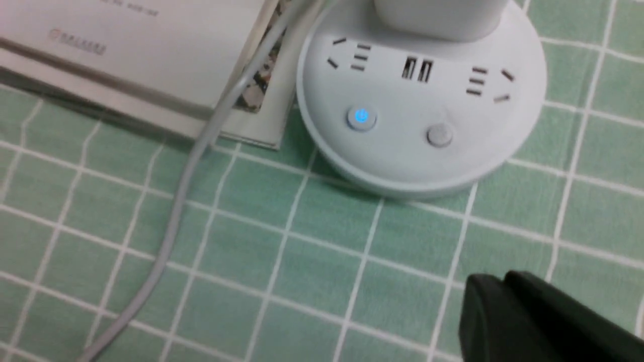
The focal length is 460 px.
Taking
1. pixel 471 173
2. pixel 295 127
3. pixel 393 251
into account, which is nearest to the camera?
pixel 471 173

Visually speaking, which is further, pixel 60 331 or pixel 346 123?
pixel 60 331

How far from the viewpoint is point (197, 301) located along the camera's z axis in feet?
0.878

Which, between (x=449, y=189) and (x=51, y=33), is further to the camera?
(x=51, y=33)

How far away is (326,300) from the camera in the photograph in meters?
0.259

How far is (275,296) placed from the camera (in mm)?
263

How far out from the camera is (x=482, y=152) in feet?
0.780

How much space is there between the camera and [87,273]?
0.916 ft

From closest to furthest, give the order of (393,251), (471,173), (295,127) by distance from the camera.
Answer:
(471,173) < (393,251) < (295,127)

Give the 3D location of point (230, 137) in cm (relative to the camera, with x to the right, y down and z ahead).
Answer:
(-6.2, -3.2, 28.2)

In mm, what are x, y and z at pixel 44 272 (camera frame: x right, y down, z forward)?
(-176, 51, 282)

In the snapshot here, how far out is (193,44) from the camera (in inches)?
10.22

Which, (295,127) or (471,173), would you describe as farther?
(295,127)

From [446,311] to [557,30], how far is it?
0.594ft

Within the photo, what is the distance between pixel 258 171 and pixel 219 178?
0.025 m

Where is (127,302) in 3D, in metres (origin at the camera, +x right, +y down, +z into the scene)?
(-0.121, 0.068, 0.273)

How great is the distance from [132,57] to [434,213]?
0.195m

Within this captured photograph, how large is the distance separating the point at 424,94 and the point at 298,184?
0.090 metres

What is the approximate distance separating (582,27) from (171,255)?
28.2 centimetres

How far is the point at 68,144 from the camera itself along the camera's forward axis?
11.72 inches

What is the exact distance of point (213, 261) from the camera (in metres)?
0.271

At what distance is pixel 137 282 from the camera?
10.82 inches

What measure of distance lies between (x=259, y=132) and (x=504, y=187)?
0.486ft
